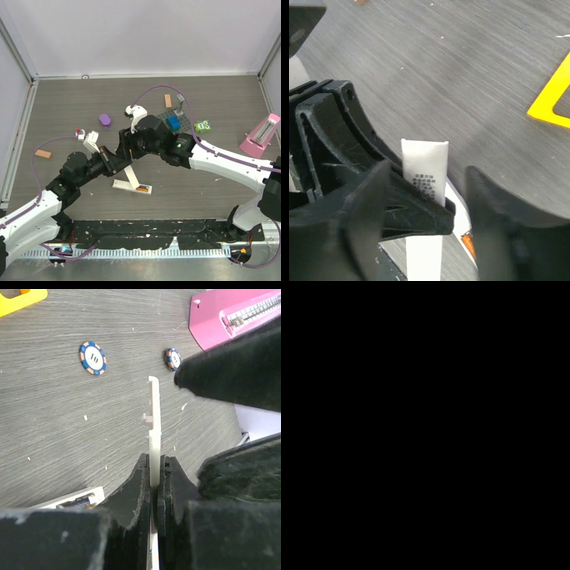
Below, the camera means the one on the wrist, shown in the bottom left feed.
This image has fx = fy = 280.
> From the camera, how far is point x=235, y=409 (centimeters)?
73.7 centimeters.
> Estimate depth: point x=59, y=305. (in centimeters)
31.2 centimeters.
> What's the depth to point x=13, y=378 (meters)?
0.258 meters.
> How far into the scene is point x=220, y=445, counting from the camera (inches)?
24.2 inches.
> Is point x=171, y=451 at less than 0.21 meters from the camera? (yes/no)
No.
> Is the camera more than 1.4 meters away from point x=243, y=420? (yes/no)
No.
